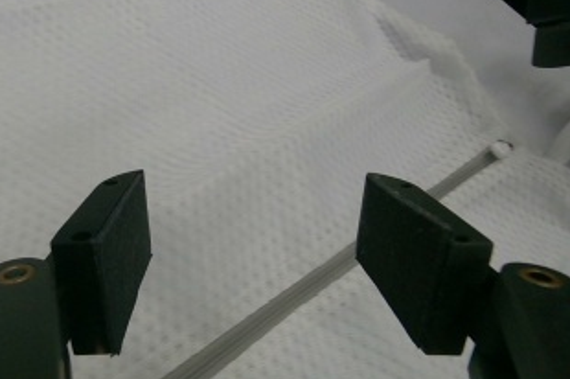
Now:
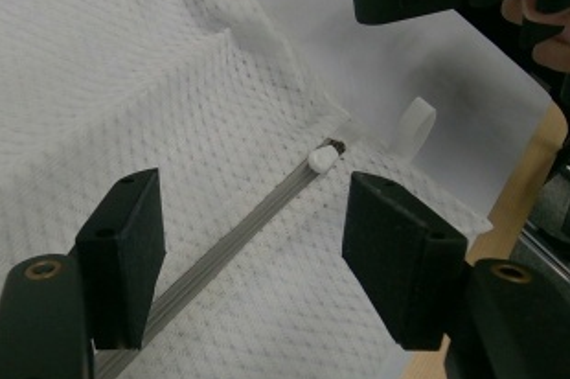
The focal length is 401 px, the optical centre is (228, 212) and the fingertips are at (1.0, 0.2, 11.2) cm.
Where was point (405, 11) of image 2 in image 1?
out of view
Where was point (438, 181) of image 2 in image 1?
out of view
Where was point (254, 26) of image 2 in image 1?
[448, 59]
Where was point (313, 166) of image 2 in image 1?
[495, 152]
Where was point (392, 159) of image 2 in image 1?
[550, 160]
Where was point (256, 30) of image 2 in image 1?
[449, 61]
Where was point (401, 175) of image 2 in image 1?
[558, 172]
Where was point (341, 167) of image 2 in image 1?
[511, 159]
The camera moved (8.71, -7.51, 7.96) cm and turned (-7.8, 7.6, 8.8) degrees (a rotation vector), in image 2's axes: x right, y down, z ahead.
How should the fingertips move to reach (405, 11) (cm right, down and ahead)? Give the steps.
In image 1: out of view, so can't triangulate
Estimated depth ~ 17.5 cm
Right of the camera = (x - centre x) * depth / focal length = (405 - 228) * 17.5 / 401 = 7.7 cm
Down from the camera = (y - centre y) * depth / focal length = (11 - 212) * 17.5 / 401 = -8.8 cm
Offset = (right, down, depth) - fingertips = (7.7, -8.8, 17.5) - (1.0, 0.2, 11.2) = (6.7, -9.0, 6.3) cm
Between the fingers? no
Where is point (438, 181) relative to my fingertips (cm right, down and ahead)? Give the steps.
In image 1: out of view, so can't triangulate
Estimated depth ~ 23.1 cm
Right of the camera = (x - centre x) * depth / focal length = (438 - 228) * 23.1 / 401 = 12.1 cm
Down from the camera = (y - centre y) * depth / focal length = (181 - 212) * 23.1 / 401 = -1.8 cm
Offset = (right, down, depth) - fingertips = (12.1, -1.8, 23.1) - (1.0, 0.2, 11.2) = (11.1, -2.0, 11.9) cm
Between the fingers? no
